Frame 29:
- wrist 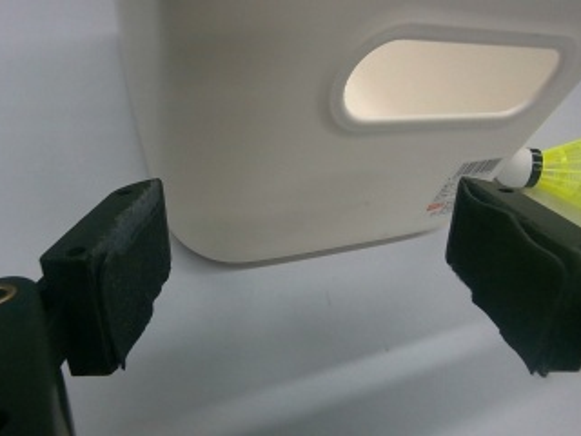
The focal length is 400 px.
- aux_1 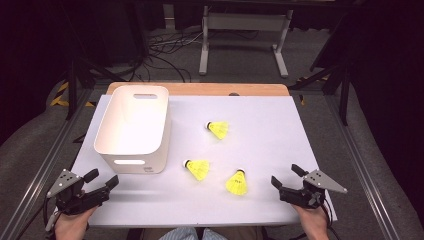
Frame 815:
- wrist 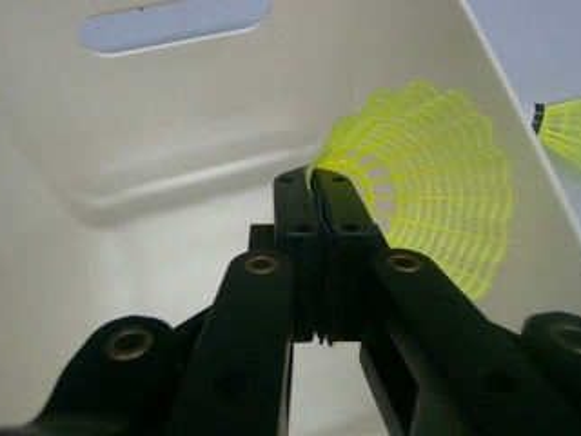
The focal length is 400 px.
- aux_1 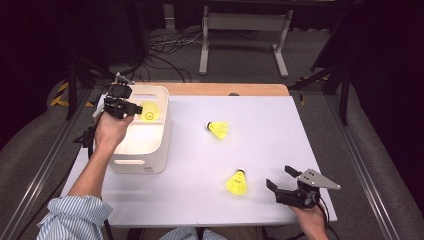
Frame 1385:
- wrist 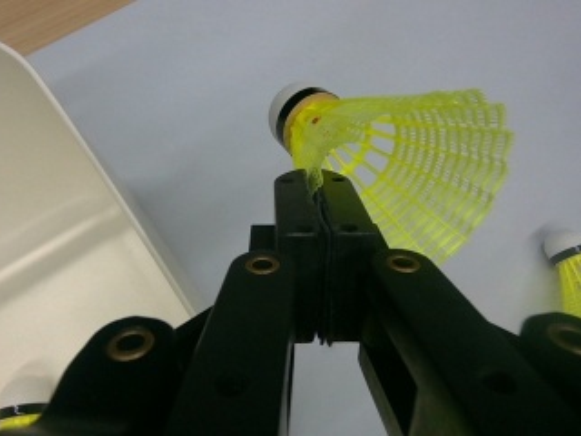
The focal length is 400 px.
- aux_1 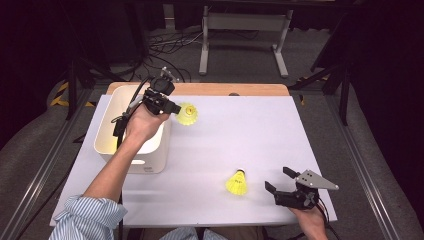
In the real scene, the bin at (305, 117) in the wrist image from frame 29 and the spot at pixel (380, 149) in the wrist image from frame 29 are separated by 3.6 centimetres, point to point.
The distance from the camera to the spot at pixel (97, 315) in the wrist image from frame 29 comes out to 6.9 centimetres.
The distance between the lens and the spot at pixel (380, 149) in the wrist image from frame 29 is 13.5 centimetres.
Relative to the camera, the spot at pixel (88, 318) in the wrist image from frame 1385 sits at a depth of 25.3 centimetres.
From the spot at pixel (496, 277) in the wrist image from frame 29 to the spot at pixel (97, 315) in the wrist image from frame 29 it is 8.1 centimetres.
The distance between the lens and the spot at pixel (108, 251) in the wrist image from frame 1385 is 26.3 centimetres.
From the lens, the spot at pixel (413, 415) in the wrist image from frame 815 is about 6.7 centimetres away.
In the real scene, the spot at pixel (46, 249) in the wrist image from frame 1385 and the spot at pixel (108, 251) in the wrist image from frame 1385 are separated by 4.0 centimetres, point to point.
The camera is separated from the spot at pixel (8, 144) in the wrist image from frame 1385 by 19.6 centimetres.
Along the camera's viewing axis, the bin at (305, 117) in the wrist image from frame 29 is 11.2 centimetres out.
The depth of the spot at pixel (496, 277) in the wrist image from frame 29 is 8.7 centimetres.
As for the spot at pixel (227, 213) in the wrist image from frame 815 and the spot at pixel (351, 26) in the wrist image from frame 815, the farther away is the spot at pixel (227, 213) in the wrist image from frame 815.
